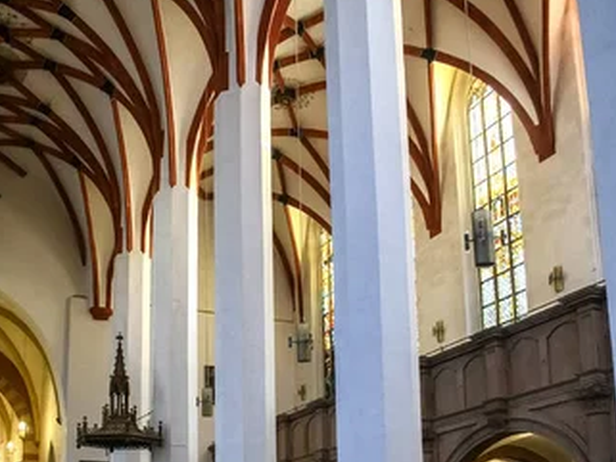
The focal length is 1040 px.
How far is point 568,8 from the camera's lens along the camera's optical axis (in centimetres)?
1811

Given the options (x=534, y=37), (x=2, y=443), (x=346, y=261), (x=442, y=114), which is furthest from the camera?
(x=2, y=443)

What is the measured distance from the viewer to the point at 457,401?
15848 millimetres

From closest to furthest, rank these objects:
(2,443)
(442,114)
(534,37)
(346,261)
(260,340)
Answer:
1. (346,261)
2. (260,340)
3. (534,37)
4. (442,114)
5. (2,443)

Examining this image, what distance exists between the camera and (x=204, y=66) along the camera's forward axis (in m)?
20.4

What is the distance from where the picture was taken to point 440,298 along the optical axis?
70.6 ft

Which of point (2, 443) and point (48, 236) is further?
point (2, 443)

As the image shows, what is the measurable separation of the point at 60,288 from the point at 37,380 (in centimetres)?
625

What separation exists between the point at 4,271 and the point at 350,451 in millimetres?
20922

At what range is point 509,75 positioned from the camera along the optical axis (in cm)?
1904

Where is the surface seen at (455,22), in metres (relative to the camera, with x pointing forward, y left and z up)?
(19.53, -2.75, 3.89)

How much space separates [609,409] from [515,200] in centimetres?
749

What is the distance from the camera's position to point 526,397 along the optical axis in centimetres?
1423

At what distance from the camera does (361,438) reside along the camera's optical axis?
10.4m

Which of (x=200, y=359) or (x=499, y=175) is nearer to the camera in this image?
(x=499, y=175)

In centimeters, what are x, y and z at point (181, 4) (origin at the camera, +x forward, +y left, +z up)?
(1849, 224, 400)

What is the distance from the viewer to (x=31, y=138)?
28054mm

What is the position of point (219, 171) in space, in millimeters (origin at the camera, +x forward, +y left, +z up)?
(16059, 1367, 917)

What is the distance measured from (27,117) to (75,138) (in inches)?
61.0

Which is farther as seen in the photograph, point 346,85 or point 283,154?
point 283,154

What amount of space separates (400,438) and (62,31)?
1504 centimetres

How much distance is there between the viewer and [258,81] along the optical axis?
16381 mm

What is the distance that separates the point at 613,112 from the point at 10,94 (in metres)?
21.5
